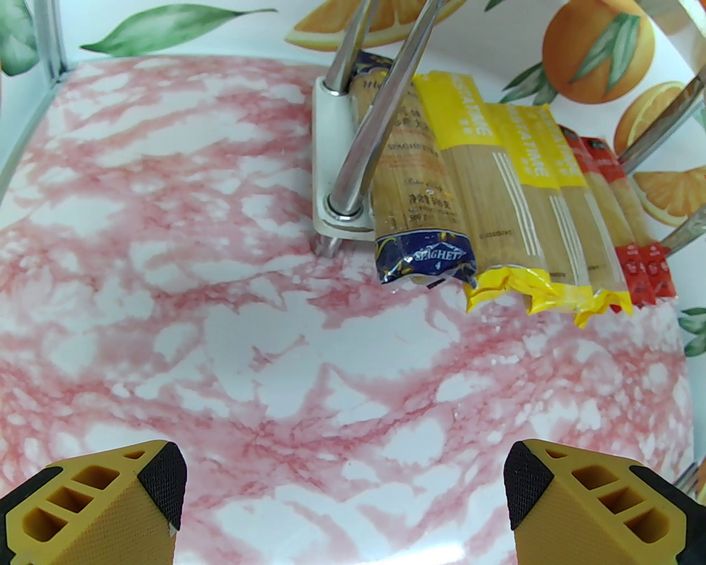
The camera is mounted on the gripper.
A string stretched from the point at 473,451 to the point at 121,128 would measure 49.5 centimetres.
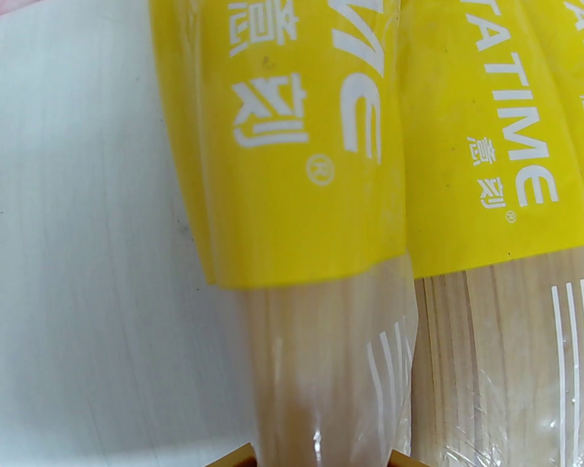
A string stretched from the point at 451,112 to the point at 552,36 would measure 7.5 centimetres.
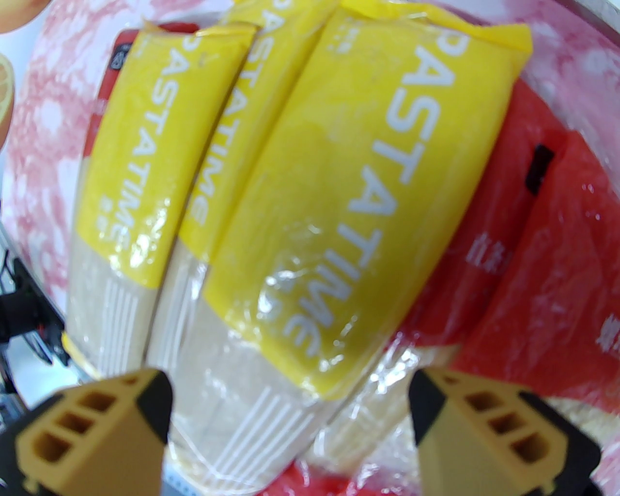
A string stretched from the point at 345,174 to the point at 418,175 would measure 2.4 centimetres.
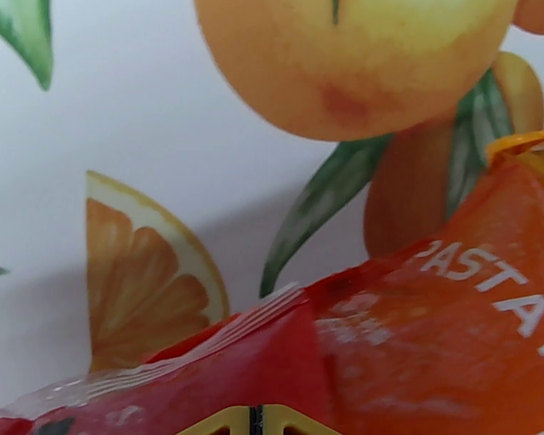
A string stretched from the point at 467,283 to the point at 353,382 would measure 4.7 centimetres.
